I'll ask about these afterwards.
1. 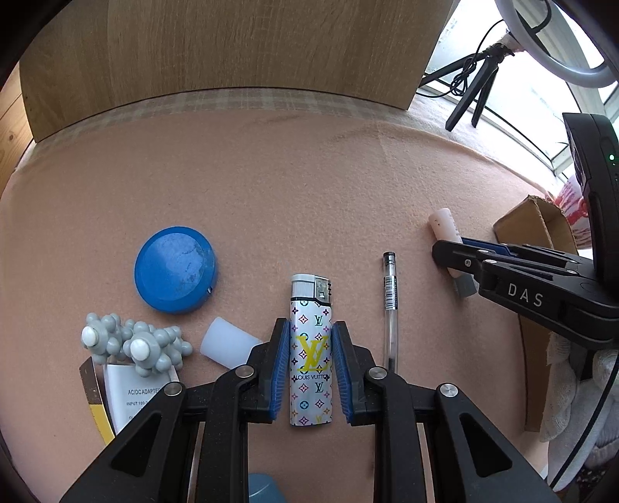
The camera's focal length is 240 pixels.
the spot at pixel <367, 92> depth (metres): 0.235
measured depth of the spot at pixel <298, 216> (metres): 0.156
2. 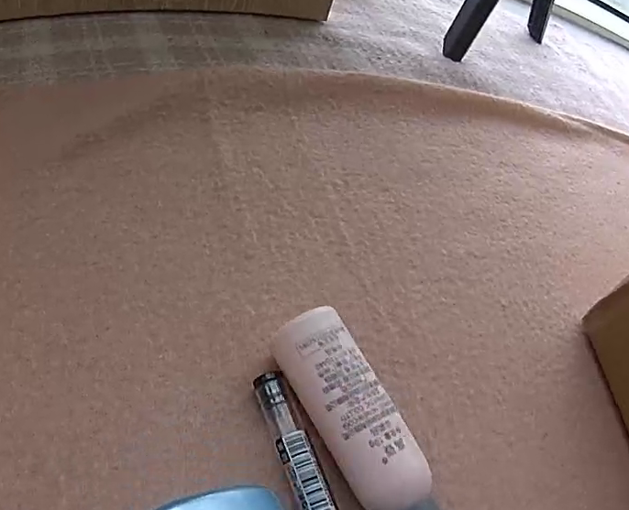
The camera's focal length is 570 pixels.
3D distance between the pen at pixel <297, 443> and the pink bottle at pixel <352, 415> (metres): 0.016
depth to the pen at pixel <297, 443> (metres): 0.134
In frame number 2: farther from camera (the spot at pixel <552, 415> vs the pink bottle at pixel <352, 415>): spot at pixel <552, 415>
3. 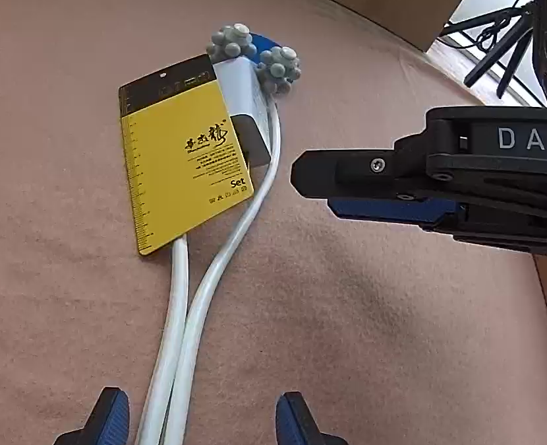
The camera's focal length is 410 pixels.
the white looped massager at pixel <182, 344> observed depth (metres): 0.134
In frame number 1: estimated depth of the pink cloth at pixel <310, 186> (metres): 0.168
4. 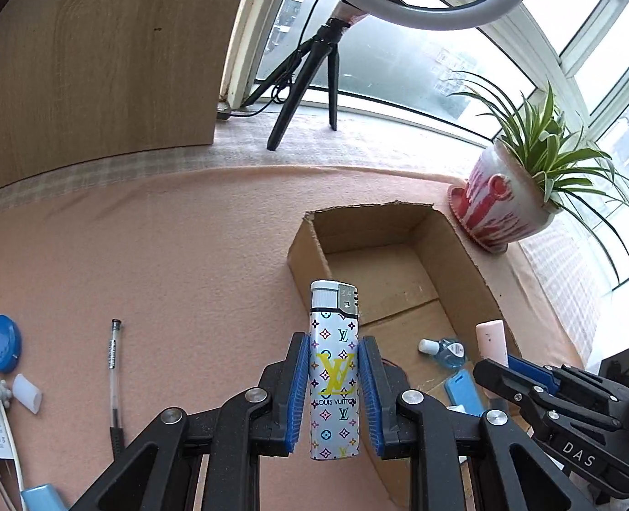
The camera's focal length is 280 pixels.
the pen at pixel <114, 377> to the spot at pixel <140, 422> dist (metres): 0.039
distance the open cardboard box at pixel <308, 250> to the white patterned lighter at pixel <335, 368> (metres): 0.125
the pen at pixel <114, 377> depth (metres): 0.157
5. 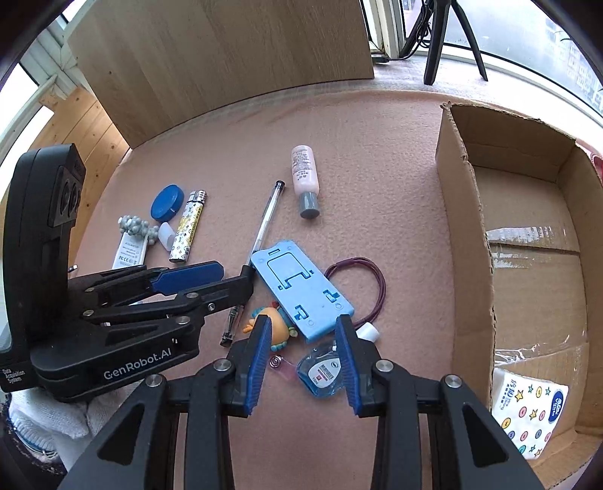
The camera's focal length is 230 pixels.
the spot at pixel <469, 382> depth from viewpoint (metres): 0.085
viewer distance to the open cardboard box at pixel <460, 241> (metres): 0.124
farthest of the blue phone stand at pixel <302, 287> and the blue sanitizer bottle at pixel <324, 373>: blue phone stand
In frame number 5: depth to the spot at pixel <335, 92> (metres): 0.253
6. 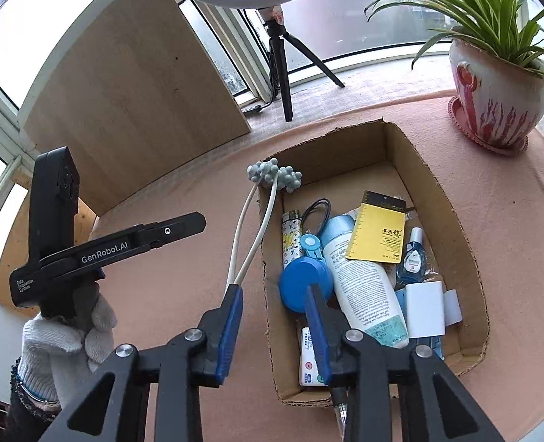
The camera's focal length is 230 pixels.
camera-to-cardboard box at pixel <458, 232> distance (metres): 0.147
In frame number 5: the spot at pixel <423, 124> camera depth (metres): 0.192
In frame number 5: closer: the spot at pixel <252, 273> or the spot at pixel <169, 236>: spot at pixel <252, 273>
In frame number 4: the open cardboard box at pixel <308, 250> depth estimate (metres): 0.218
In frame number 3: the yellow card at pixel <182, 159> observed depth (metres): 0.164
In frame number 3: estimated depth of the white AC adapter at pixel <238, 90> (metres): 0.180
